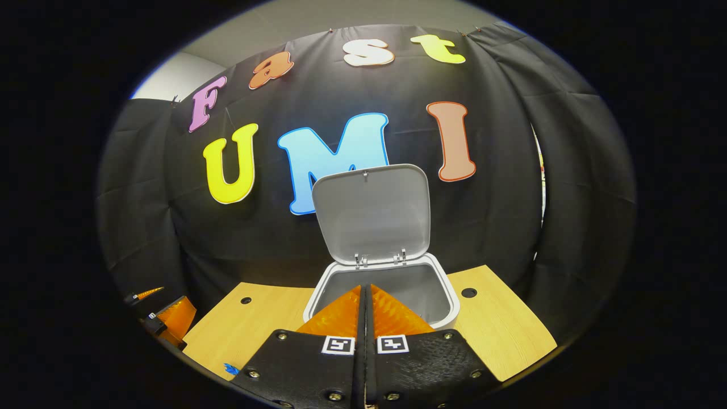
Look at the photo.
The actual distance between point (359, 97) and point (366, 259) is close to 0.531m.
The estimated depth of point (366, 259) from the camera is 0.332m.
Point (359, 97) appears at a camera distance of 0.473m.
In the real scene, point (416, 119) and point (347, 152) are separated by 0.247m, point to point.
Depth comparison of point (347, 152) and point (393, 240): the farther is point (347, 152).
The picture puts point (417, 162) at a depth of 0.516m.
Taking depth into account, point (417, 162) and point (393, 240) are 0.320m apart.
The depth at point (422, 117) is 0.479m.
